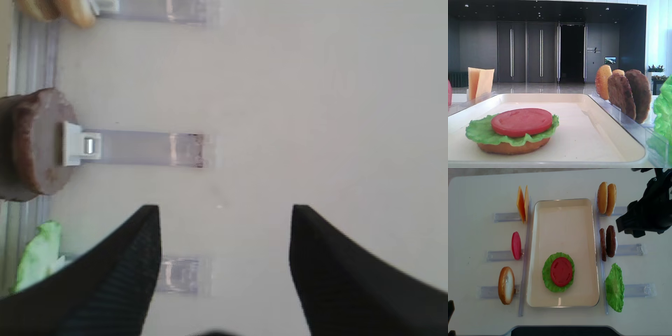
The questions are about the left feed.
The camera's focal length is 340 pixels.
The patties at pixel (38, 143): less than 500 mm from camera? Reply YES or NO.
Answer: YES
Give the depth of the surface at (282, 67) relative to the camera. Roughly is fine.
Answer: Roughly 355 mm.
Can you tell if the surface at (375, 227) is more than 900 mm away from the camera? Reply YES or NO.
Answer: NO
which of the surface at (369, 260) and the surface at (254, 246) does the camera see from farther away
Answer: The surface at (254, 246).
From where this photo was taken, how far away is the surface at (273, 41)? Roughly is fine.
Answer: The camera is 355 mm from the surface at (273, 41).
is the surface at (171, 125) closer than 630 mm to the camera
Reply YES or NO.
Answer: YES
Give the depth of the surface at (23, 225) relative to the camera. Roughly is fine.
Answer: Roughly 336 mm.
